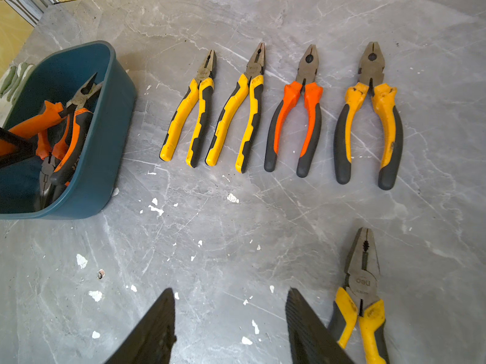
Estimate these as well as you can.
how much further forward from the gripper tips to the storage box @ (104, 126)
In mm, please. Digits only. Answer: 200
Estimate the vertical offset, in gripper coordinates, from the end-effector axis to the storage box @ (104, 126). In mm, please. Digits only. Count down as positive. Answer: -32
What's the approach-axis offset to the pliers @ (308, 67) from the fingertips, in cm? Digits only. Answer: 22.0
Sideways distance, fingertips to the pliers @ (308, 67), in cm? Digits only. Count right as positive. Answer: 9.8
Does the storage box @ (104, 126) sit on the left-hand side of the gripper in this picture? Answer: Yes.
